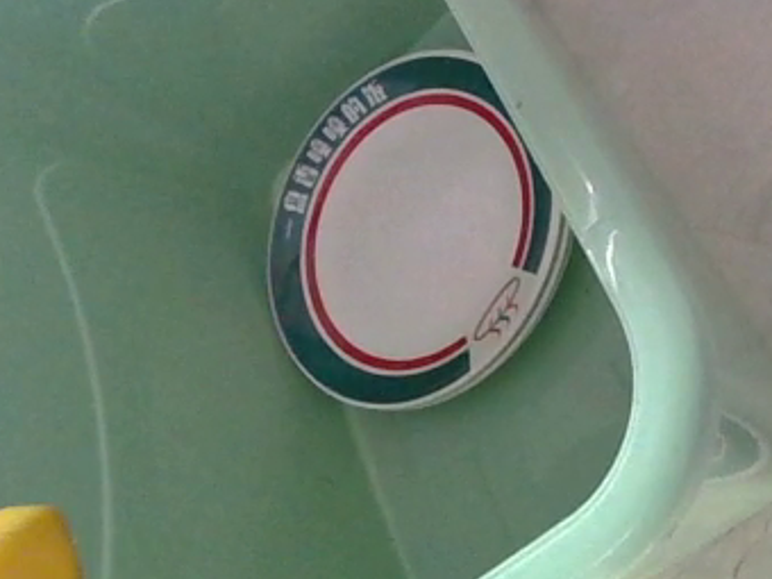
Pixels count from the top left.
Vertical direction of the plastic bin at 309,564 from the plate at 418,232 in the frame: down
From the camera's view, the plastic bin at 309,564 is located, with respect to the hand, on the left.
